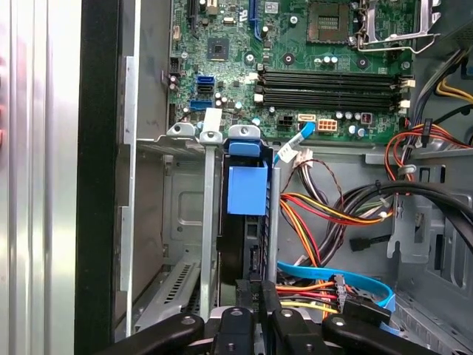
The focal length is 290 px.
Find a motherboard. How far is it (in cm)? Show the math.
Pixel: (281, 64)
Edges: (169, 66), (410, 72)
Apparent size = √((410 - 169)² + (72 - 66)²) = 241 px
Real size ≈ 24.3 cm
Distance = focal length · real size / apparent size = 290 · 24.3 / 241 = 29.2 cm
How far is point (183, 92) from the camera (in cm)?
29.6
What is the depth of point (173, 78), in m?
0.285
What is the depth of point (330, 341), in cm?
10.3
